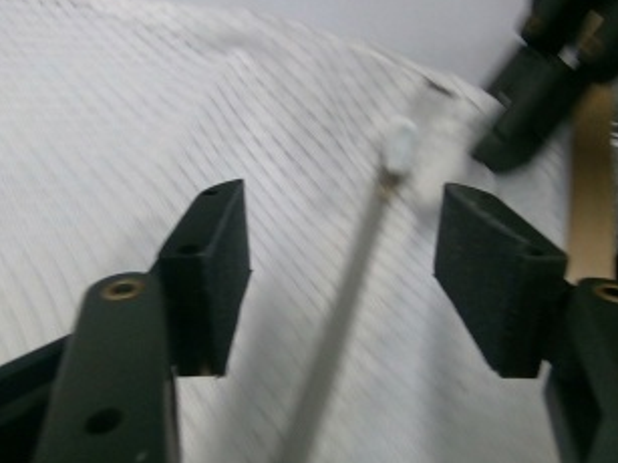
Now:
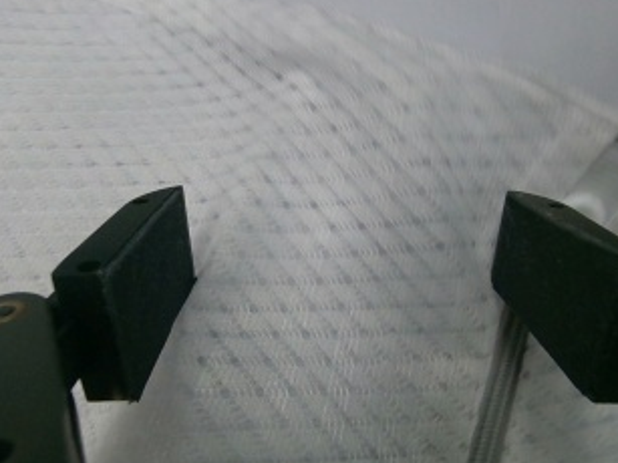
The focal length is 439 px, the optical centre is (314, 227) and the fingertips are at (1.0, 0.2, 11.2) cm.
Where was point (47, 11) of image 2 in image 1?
[57, 16]
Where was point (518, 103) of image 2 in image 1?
[372, 65]
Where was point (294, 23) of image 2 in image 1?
[235, 19]
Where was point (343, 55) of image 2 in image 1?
[266, 37]
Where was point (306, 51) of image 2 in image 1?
[243, 36]
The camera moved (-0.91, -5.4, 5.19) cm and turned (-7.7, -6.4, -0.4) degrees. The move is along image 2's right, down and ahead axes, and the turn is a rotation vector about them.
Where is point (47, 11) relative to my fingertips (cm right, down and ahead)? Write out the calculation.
In image 1: (57, 16)
Lens distortion: small
Corrected for the turn = (57, 16) rotated by (7.7, 6.4, 0.4) degrees = (104, -48)
Parallax in y = -48 - 11 = -59 px
Pixels from centre = -48 - 227 = -275 px
Depth = (focal length × move down - pixels from centre × move ahead) / parallax = (439 × (-5.4) - (-275) × 5.19) / (-59) = (-2370.6 - (-1427.25)) / (-59) = -943.35 / (-59) = 16.0 cm
Right of the camera ≈ -9.9 cm
Down from the camera ≈ -8.1 cm
Offset = (right, down, depth) - fingertips = (-9.9, -8.1, 16.0) - (1.0, 0.2, 11.2) = (-10.9, -8.3, 4.8) cm
Would the fingertips close on that exact spot? no
